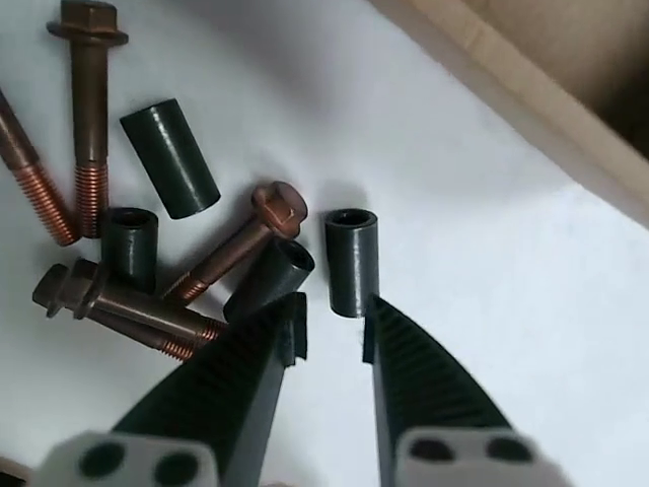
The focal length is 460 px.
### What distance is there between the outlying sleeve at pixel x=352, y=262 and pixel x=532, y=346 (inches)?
It's about 3.2 inches.

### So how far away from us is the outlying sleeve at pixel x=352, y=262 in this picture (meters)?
About 0.144 meters.

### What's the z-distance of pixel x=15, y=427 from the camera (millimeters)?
Approximately 196 millimeters.

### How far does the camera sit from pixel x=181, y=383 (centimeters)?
Around 9.7 centimeters.

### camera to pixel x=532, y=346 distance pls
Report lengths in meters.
0.172 meters, roughly.

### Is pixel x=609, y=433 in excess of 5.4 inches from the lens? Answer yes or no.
Yes.

